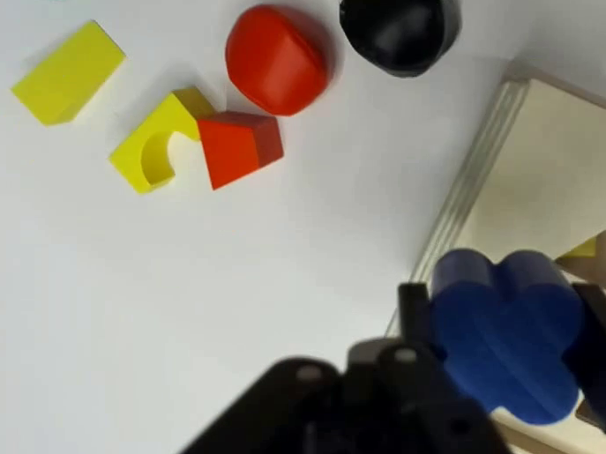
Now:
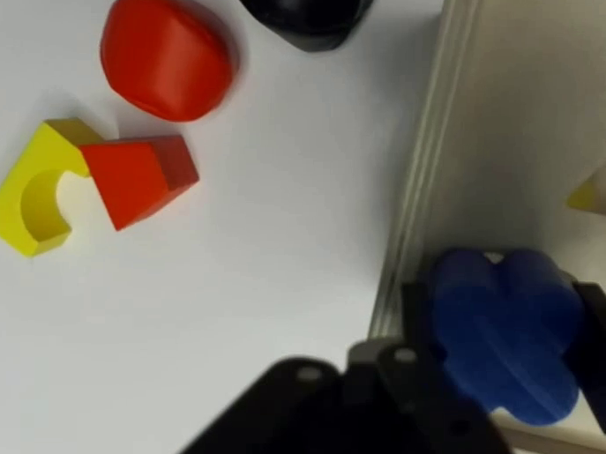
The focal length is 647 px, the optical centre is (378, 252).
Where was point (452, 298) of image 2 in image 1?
moved
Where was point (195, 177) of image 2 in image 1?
[281, 155]
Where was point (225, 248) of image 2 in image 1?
[294, 215]
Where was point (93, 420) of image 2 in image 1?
[164, 327]
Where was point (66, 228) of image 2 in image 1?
[171, 173]
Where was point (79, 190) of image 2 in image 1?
[187, 148]
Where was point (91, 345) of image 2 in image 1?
[174, 269]
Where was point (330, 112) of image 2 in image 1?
[400, 124]
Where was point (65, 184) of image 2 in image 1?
[176, 139]
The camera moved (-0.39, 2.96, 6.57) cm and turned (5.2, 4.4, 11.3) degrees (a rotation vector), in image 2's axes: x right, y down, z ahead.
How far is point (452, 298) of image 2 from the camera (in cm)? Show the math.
Same point in image 1: it moved, so can't triangulate
Estimated depth ≈ 15.8 cm
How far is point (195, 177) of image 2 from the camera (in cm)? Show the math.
Same point in image 1: (281, 155)
Lens distortion: small
With the camera's turn undone = (281, 155) rotated by (-5.2, -4.4, -11.3) degrees = (219, 239)
Disparity in y = 239 - 177 = 62 px
Pixels from centre = 239 - 252 = -13 px
Depth = (focal length * move down - pixels from centre * move ahead) / disparity = (647 * 2.96 - (-13) * 6.57) / 62 = (1915.12 - (-85.41)) / 62 = 2000.53 / 62 = 32.3 cm
